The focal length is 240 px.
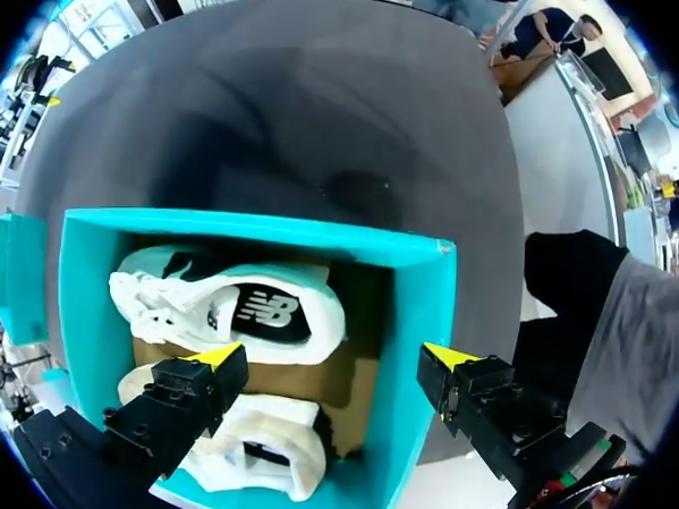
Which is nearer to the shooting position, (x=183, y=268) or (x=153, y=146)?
(x=183, y=268)

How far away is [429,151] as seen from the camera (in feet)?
0.993

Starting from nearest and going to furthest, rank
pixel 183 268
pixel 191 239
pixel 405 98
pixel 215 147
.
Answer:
pixel 183 268, pixel 191 239, pixel 215 147, pixel 405 98

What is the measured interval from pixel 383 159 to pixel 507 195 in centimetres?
21.6

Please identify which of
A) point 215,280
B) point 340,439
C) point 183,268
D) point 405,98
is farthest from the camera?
point 405,98

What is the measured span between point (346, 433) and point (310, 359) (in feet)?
0.610

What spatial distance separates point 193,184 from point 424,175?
0.315 m

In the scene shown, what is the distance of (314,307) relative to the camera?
0.538 feet

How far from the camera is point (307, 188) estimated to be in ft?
0.932

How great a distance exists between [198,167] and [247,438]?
13.22 inches

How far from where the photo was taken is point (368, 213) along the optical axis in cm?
28.8

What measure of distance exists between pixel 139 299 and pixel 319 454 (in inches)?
9.36

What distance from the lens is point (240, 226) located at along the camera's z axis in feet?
0.469

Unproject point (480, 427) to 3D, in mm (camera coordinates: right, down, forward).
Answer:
(41, 49, 46)

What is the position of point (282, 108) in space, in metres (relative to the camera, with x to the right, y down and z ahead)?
(-0.080, -0.209, 0.291)

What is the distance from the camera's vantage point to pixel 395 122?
0.991ft

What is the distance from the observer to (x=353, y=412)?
0.856ft

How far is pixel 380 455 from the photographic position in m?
0.189

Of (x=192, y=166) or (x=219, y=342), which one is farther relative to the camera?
(x=192, y=166)

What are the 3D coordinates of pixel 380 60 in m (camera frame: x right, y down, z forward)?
(0.073, -0.337, 0.312)

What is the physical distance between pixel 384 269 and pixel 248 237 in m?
0.160

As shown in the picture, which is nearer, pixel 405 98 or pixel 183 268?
pixel 183 268

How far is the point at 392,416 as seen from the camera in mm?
190
